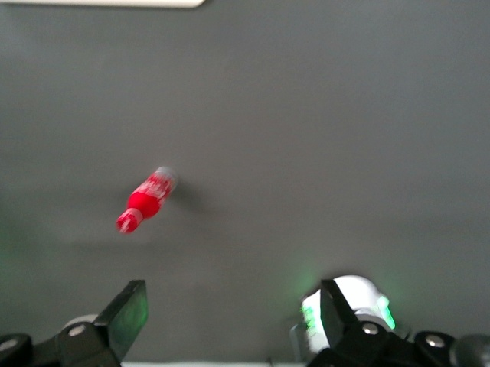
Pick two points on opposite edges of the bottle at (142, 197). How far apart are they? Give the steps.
Actual size ≈ 5.8 cm
Edges: (135, 189), (157, 212)
Size in the image = sqrt((157 - 135)^2 + (212 - 189)^2) = 32 px
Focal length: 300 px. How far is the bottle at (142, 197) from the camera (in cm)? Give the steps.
Depth = focal length * actual size / size in the image = 300 * 5.8 / 32 = 54.4 cm
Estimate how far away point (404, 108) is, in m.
0.531
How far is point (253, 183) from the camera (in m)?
0.584
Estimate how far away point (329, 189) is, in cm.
58.4
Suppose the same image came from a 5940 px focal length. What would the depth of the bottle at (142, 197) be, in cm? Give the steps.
Depth = focal length * actual size / size in the image = 5940 * 5.8 / 32 = 1076.6 cm
